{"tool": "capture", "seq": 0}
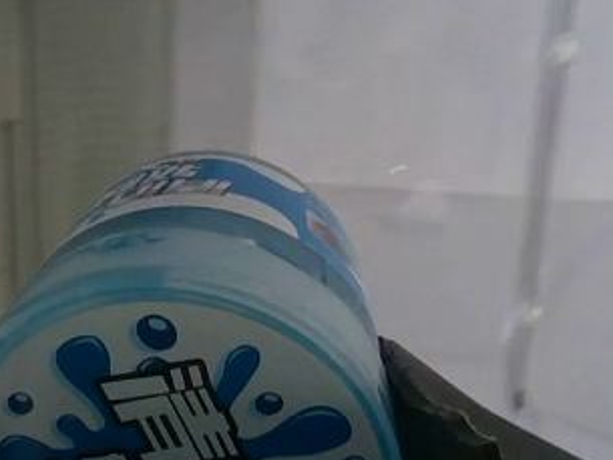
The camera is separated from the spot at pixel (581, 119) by 61.0 cm.
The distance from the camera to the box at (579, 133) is 62.2 cm.
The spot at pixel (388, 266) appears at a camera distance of 67.4 cm.
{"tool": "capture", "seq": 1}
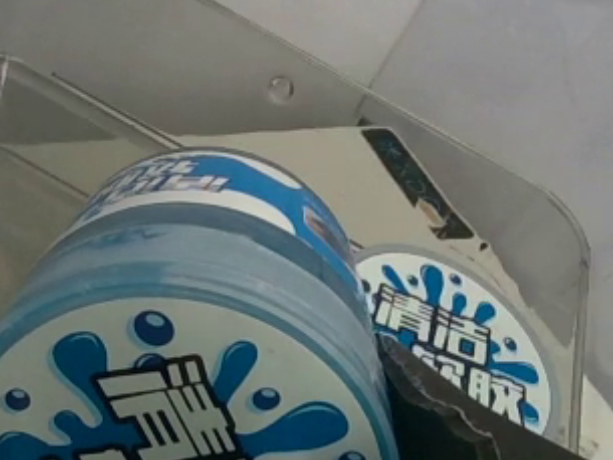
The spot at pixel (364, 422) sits 10.7 cm from the camera.
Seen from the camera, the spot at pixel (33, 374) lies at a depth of 10.3 cm.
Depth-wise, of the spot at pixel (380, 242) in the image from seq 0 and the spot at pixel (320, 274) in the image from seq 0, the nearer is the spot at pixel (320, 274) in the image from seq 0.
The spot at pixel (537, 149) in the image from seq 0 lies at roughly 63.9 cm from the camera.
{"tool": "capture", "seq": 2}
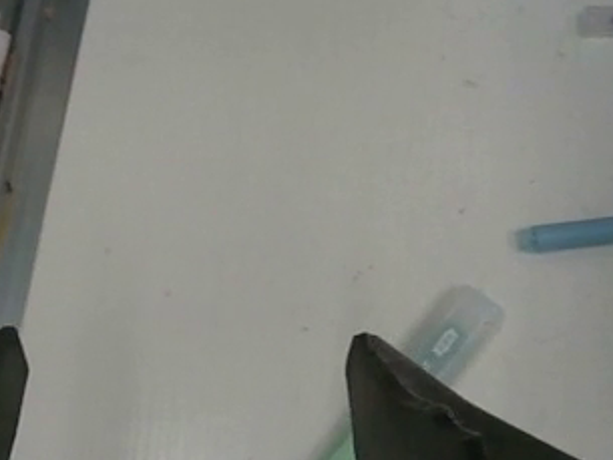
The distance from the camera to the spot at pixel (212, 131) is 39.2 cm.
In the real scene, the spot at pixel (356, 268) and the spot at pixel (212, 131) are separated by 10.1 cm, point to point.
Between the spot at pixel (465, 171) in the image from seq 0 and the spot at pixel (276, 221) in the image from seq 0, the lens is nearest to the spot at pixel (276, 221) in the image from seq 0.
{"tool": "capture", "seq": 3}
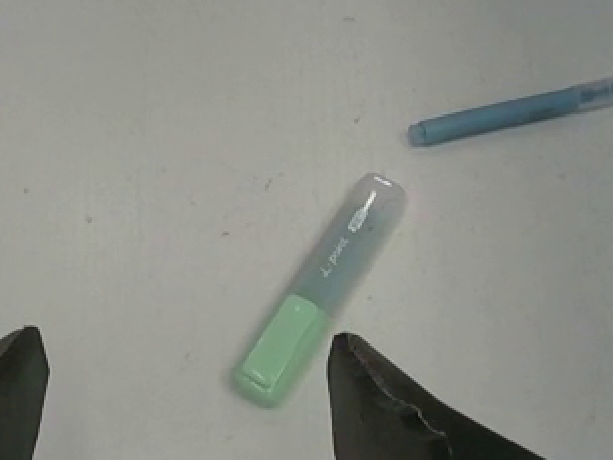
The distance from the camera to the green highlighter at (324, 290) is 33.7 cm.
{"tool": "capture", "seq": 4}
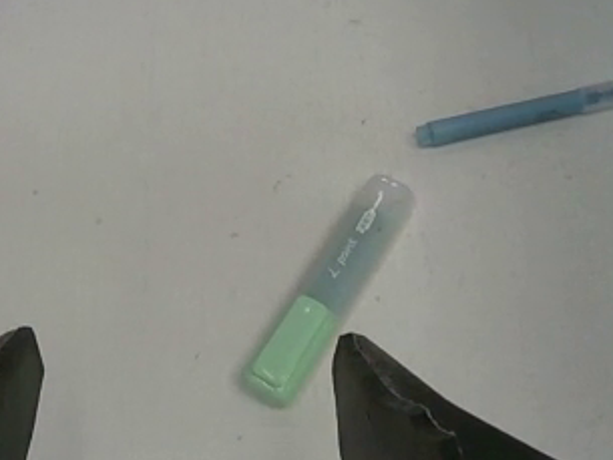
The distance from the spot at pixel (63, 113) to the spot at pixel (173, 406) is 17.2 cm.
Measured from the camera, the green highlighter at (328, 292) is 34.0 cm away.
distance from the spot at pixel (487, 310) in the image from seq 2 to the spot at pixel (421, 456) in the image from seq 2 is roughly 25.4 cm
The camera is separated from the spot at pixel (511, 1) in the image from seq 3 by 43.6 cm.
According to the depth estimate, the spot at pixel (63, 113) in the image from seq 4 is 40.3 cm from the camera.
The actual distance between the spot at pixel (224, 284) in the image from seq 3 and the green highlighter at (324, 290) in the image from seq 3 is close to 4.7 cm.
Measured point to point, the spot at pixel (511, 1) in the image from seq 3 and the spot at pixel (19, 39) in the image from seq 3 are 26.7 cm apart.
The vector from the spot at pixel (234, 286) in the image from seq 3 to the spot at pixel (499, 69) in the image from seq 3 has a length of 17.8 cm.
